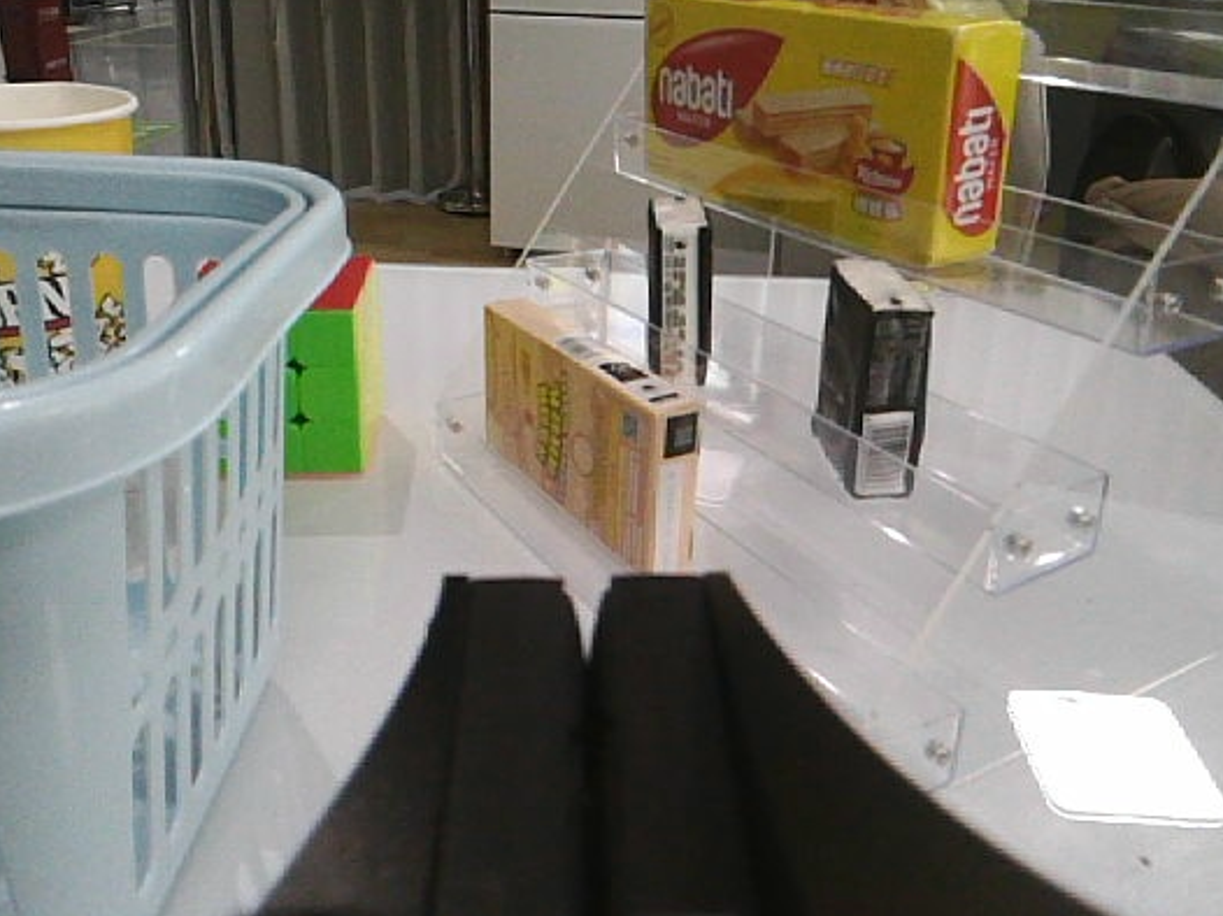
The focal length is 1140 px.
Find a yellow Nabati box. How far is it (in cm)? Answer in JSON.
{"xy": [849, 124], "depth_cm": 46.6}
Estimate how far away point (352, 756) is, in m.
0.397
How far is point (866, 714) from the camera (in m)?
0.422
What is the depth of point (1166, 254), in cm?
36.5
